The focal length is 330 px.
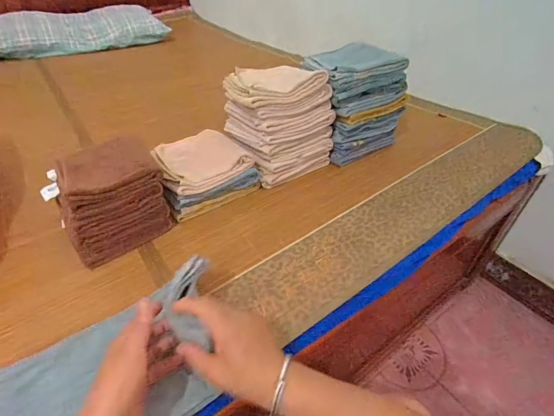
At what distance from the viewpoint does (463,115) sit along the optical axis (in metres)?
0.860

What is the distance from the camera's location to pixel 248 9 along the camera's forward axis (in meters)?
1.684

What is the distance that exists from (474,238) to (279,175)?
0.565 meters

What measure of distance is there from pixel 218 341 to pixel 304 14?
5.318 ft

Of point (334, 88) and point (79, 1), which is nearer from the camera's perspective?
point (334, 88)

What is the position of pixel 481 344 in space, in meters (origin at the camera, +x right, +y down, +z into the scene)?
(0.550, 0.367, 0.876)

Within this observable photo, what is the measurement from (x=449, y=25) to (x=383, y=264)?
3.118 ft

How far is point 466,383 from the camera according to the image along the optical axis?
2.676 feet

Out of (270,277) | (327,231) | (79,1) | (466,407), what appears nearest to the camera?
(270,277)

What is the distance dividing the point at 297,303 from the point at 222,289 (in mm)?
114

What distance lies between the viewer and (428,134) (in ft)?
2.829

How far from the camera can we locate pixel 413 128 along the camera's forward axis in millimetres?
883

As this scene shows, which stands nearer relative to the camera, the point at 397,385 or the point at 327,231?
the point at 327,231

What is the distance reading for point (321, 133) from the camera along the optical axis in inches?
26.64

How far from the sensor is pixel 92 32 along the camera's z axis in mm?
1356

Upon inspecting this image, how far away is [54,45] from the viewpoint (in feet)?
4.318

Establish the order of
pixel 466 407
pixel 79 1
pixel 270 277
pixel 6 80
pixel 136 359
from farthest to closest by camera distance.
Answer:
1. pixel 79 1
2. pixel 6 80
3. pixel 466 407
4. pixel 270 277
5. pixel 136 359

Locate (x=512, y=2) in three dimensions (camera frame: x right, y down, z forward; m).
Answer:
(0.588, -0.513, 0.814)

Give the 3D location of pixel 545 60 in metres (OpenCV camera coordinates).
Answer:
(0.586, -0.321, 0.710)

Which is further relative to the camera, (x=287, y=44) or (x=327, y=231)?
(x=287, y=44)

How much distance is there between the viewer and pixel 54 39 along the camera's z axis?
1.314 meters

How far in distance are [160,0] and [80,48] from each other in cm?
66.0

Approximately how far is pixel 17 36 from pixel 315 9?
1225 mm
